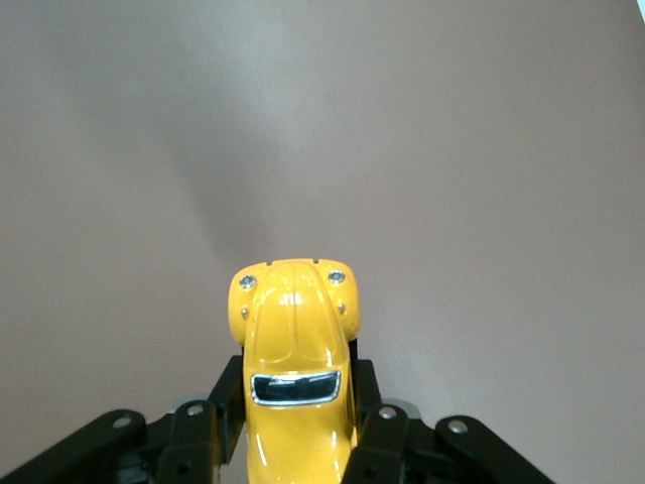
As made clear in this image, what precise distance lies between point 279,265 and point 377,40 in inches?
10.10

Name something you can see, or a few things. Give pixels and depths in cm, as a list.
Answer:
- car (292, 333): 13.5 cm

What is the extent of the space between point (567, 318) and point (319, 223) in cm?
24.0

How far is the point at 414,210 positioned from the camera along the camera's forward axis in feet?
1.105

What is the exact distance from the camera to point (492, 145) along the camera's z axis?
1.099 feet

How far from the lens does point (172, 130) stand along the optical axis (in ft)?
1.059

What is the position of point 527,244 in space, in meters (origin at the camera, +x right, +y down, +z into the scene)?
(0.178, -0.002, 0.343)

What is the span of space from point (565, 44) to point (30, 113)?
0.451 meters

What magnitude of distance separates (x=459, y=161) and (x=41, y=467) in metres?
0.328

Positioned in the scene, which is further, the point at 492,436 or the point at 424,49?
the point at 424,49

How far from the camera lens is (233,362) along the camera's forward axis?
0.497ft

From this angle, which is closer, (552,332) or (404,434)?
(404,434)

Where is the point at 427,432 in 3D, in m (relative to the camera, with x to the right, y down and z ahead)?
(0.030, 0.055, 0.115)

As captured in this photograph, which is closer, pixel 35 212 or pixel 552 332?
pixel 35 212

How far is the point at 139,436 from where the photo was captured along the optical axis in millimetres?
108

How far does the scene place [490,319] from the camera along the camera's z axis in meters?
0.347

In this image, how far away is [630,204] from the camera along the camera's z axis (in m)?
0.343

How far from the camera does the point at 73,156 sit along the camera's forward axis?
321mm
